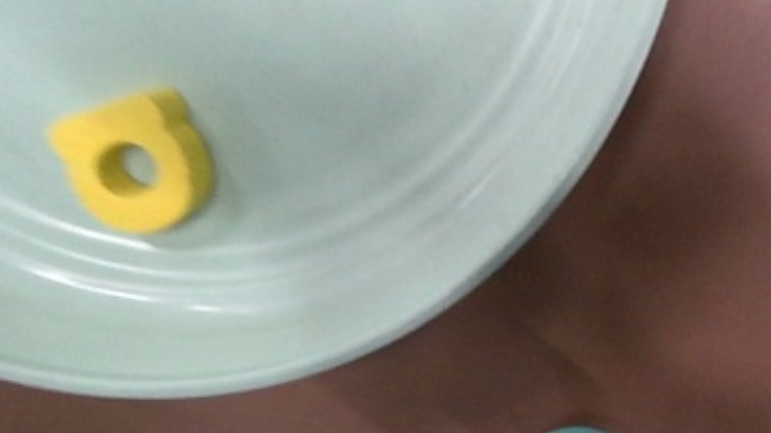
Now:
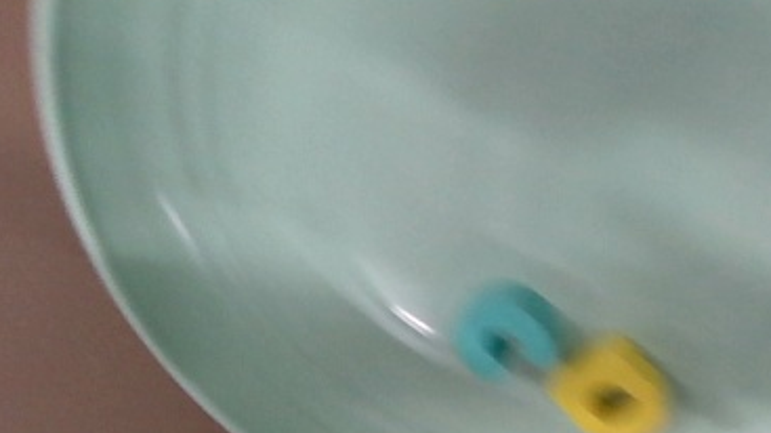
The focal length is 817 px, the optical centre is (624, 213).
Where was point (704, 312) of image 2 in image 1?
[279, 86]
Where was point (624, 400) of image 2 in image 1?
[152, 180]
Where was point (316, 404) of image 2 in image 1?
out of view
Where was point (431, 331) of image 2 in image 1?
out of view
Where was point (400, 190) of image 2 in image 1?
out of view
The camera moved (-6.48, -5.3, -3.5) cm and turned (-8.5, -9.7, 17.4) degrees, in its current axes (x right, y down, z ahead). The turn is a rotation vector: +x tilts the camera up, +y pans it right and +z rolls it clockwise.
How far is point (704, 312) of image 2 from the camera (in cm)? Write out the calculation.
In image 1: (279, 86)
Lens distortion: small
Without the rotation = (279, 86) rotated by (8.5, 9.7, -17.4) degrees = (386, 58)
Disparity in x = 386 - 704 = -318 px
Pixels from centre = 386 - 624 = -238 px
Depth = (focal length * move right - pixels from centre * move ahead) / disparity = (817 * (-6.48) - (-238) * (-3.5)) / (-318) = (-5294.16 - 833) / (-318) = -6127.16 / (-318) = 19.3 cm
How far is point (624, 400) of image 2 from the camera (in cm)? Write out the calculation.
In image 1: (152, 180)
Lens distortion: small
Without the rotation = (152, 180) rotated by (8.5, 9.7, -17.4) degrees = (311, 179)
Disparity in x = 311 - 624 = -313 px
Pixels from centre = 311 - 624 = -313 px
Depth = (focal length * move right - pixels from centre * move ahead) / disparity = (817 * (-6.48) - (-313) * (-3.5)) / (-313) = (-5294.16 - 1095.5) / (-313) = -6389.66 / (-313) = 20.4 cm
